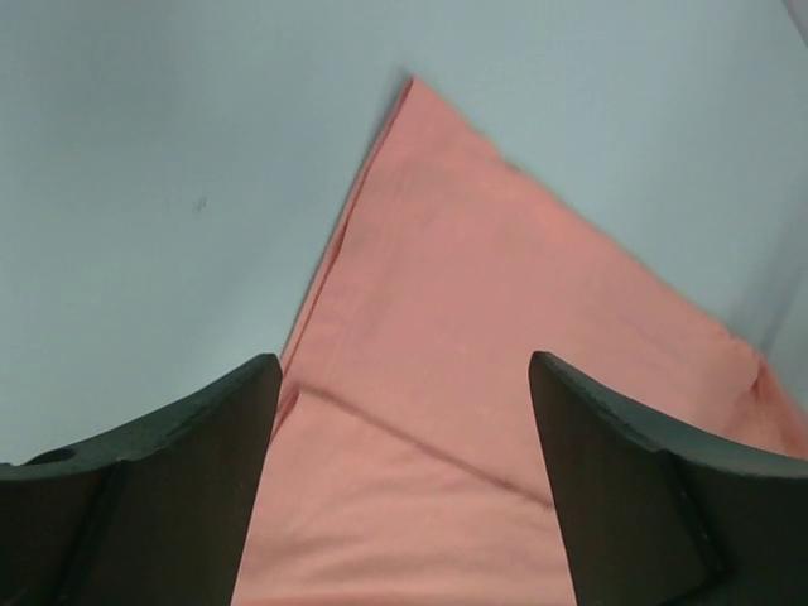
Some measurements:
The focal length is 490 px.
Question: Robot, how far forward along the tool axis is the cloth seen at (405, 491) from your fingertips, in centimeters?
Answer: 3.0

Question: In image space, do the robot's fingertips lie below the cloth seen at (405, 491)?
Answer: no

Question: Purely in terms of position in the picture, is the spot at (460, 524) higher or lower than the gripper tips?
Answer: lower

